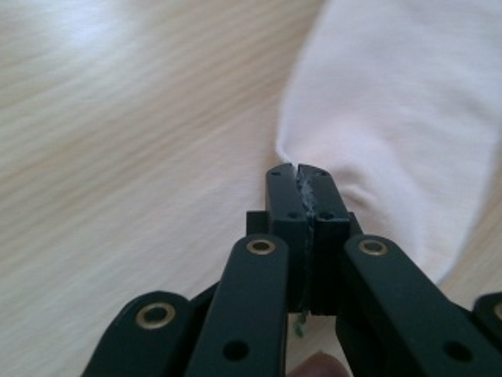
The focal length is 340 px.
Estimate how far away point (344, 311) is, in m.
0.077
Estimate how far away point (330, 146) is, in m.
0.121
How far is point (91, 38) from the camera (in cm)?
14.8
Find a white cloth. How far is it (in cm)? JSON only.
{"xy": [413, 66], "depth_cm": 15.2}
